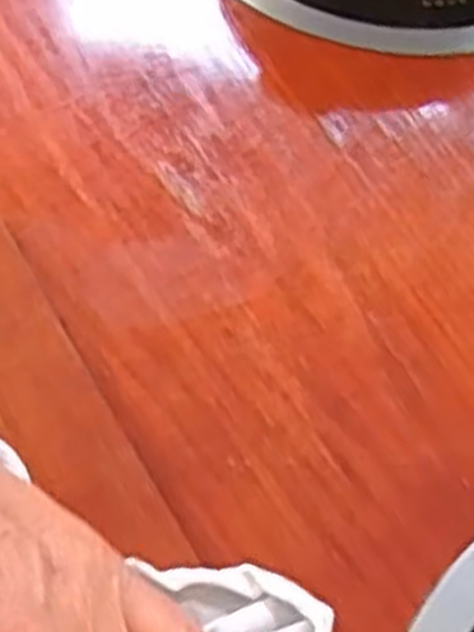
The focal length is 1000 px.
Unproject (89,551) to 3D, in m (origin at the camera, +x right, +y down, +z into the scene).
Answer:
(-0.039, 0.060, 0.275)

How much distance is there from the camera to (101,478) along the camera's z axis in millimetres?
325

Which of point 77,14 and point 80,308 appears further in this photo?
point 77,14

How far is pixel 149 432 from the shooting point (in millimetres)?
333

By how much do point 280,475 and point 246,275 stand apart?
72mm

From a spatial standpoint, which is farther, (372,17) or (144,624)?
(372,17)

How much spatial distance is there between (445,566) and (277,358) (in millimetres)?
82

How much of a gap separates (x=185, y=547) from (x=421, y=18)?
0.25m

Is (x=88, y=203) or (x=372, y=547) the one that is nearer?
(x=372, y=547)

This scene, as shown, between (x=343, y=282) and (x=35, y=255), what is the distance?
11.0 cm

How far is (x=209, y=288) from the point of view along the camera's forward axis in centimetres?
35.6

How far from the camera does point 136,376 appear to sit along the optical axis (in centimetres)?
34.0

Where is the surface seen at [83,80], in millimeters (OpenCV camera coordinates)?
(-63, -95, 395)

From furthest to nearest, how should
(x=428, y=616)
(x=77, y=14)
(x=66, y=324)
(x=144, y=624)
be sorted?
1. (x=77, y=14)
2. (x=66, y=324)
3. (x=428, y=616)
4. (x=144, y=624)

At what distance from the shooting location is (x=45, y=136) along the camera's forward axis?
0.38 meters

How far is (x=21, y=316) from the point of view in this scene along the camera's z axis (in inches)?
13.53

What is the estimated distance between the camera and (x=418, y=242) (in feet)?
1.23

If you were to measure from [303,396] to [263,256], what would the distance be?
0.179 ft

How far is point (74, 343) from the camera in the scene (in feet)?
1.12

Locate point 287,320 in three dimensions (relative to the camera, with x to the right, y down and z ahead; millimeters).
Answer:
(17, 1, 353)

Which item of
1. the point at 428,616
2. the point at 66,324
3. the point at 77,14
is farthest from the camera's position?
the point at 77,14

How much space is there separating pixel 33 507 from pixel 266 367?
100 mm

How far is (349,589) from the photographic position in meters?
0.31
